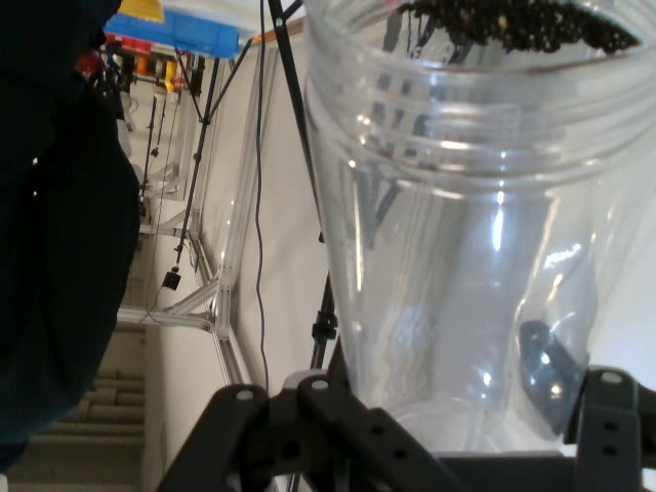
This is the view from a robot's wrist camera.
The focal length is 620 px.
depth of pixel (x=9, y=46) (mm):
627
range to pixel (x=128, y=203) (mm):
779
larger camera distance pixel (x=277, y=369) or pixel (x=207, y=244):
pixel (x=207, y=244)
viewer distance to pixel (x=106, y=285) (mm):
773
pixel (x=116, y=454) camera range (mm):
7009
